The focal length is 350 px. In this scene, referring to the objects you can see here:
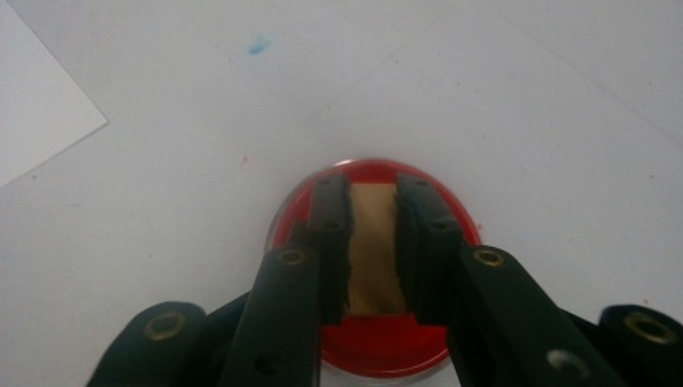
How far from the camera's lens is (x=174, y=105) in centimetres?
15.0

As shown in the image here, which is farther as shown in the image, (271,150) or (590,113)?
(590,113)

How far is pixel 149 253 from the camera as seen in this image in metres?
0.128

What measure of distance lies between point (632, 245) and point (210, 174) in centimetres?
18.2

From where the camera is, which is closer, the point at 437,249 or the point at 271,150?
the point at 437,249

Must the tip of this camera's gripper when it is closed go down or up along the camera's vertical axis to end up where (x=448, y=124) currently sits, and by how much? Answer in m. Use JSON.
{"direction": "up", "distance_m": 0.040}

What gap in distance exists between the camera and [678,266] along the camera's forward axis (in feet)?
0.491

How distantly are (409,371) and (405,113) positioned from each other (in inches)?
4.22

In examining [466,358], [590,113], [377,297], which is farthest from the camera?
[590,113]

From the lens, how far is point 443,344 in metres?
0.112

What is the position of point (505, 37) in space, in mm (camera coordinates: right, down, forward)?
(88, -84, 186)

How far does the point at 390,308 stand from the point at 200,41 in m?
0.147

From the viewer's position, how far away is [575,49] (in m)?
0.189

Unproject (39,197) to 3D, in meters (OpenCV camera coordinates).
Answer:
(-0.113, 0.001, 0.130)

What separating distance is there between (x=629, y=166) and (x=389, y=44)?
13.0 centimetres

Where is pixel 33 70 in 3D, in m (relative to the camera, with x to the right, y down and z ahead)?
(-0.131, -0.053, 0.149)

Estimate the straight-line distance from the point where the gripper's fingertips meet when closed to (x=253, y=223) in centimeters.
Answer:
4.9

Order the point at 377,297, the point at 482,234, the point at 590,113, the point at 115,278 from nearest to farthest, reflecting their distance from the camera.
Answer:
1. the point at 377,297
2. the point at 115,278
3. the point at 482,234
4. the point at 590,113

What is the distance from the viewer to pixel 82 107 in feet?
0.476

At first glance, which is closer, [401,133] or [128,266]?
[128,266]

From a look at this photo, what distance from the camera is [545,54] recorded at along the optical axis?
0.185m

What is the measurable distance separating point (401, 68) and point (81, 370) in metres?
0.175

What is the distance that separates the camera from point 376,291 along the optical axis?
93 mm

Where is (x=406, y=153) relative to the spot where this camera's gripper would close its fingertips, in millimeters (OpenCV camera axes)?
(20, -26, 42)

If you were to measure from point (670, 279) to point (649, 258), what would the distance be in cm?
1.1

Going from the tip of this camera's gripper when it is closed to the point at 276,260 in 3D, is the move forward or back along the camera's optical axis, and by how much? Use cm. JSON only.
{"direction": "back", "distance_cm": 4.0}

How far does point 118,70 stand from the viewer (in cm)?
15.3
